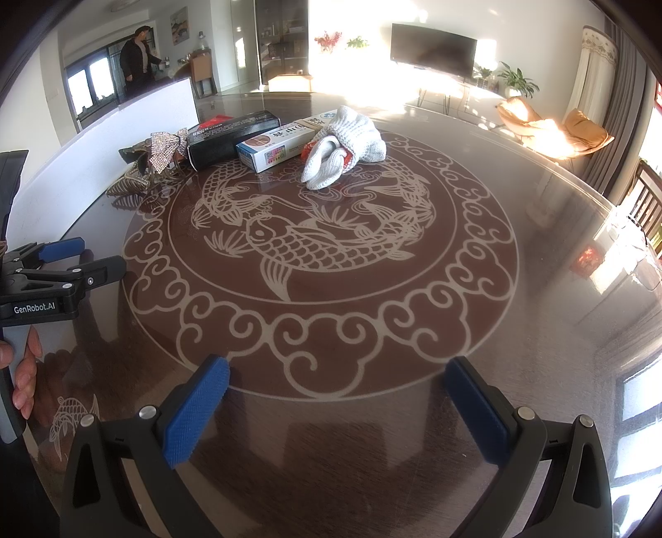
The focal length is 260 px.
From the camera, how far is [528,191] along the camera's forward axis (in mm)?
220

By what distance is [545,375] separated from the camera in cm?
10.4

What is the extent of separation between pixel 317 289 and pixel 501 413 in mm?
109

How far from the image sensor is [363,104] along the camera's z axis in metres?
0.38

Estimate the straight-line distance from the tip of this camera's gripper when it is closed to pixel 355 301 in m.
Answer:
0.03

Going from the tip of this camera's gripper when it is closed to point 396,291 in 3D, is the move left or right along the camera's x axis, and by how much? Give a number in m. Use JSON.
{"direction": "right", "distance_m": 0.032}

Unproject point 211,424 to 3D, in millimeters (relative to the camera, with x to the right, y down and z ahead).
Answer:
(-59, 66, 95)

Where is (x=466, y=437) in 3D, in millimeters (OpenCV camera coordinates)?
(60, 72, 91)

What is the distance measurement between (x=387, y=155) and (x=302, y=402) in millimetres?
240

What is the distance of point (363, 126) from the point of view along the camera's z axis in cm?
20.2

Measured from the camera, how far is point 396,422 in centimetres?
9.9

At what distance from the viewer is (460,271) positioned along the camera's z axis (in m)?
0.15

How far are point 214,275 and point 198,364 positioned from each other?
0.06 meters

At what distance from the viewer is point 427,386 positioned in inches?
4.25

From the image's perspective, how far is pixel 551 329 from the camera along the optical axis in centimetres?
12.1

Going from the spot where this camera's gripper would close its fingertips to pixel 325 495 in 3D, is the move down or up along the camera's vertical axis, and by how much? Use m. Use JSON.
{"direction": "down", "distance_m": 0.052}

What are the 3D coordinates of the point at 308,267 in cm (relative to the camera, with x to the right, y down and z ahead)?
(-1.7, -0.9, 14.9)

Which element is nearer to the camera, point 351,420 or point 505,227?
point 351,420

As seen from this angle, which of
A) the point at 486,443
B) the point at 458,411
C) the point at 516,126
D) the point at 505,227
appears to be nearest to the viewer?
the point at 486,443

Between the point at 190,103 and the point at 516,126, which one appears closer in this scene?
the point at 190,103

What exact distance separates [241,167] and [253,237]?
11.3cm

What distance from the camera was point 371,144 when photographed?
0.685ft

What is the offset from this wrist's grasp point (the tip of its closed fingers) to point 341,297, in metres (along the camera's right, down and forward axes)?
(0.002, -0.029, 0.008)

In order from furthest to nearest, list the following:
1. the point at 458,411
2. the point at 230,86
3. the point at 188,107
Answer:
1. the point at 230,86
2. the point at 188,107
3. the point at 458,411

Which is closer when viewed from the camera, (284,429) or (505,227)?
(284,429)

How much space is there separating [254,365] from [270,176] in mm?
172

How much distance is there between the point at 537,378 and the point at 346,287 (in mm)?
126
